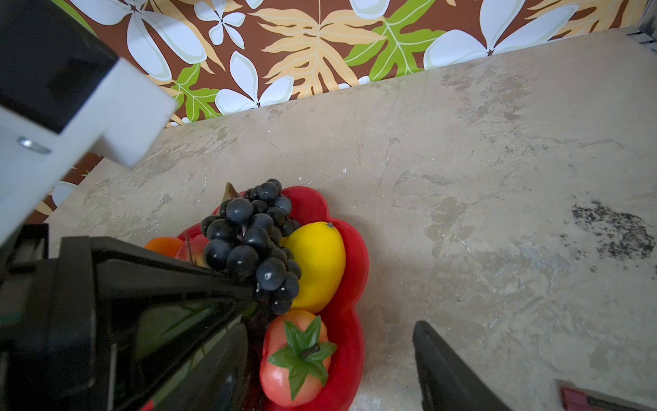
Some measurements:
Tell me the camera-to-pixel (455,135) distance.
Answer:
Around 32.1 centimeters.
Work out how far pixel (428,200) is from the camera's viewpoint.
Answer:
Around 27.4 centimeters.
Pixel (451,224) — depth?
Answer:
Around 25.0 centimeters.
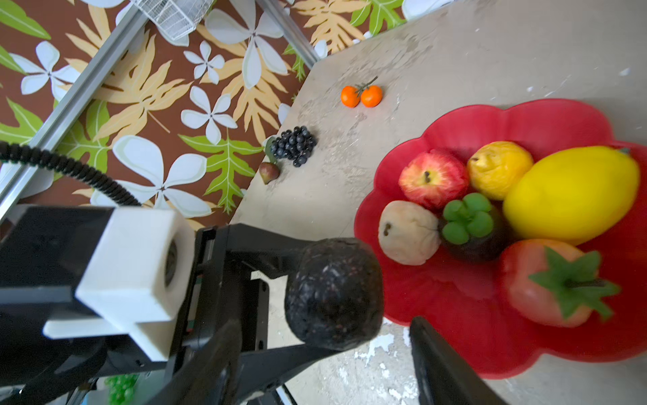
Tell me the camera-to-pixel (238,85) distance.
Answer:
Around 69.4 centimeters.
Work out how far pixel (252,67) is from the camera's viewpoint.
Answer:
Around 71.1 centimeters.
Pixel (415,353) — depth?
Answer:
Around 8.7 centimeters.
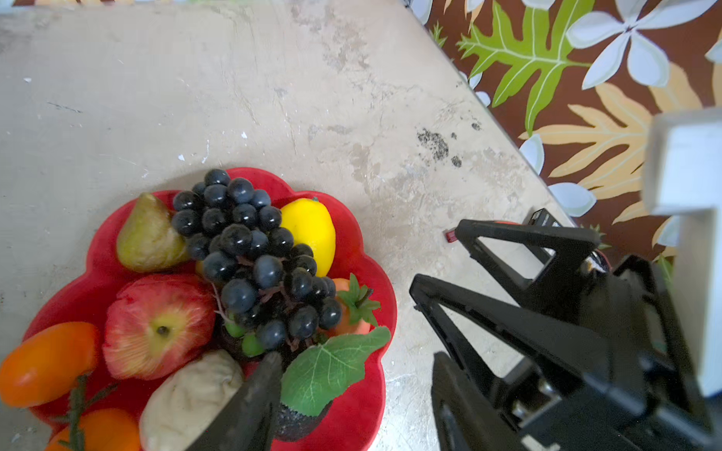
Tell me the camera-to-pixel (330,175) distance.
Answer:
Around 33.0 centimeters.
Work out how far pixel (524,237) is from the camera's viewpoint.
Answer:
Around 16.7 centimeters.
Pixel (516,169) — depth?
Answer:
Around 44.7 centimeters.
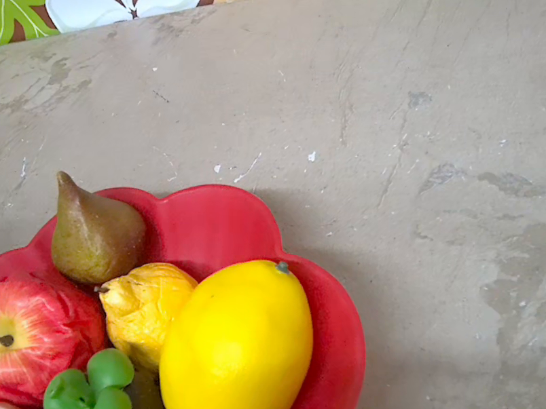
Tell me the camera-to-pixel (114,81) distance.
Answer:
Around 46.3 centimeters.
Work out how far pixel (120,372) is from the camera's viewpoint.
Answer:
Around 19.5 centimeters.
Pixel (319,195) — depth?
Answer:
Around 30.8 centimeters.
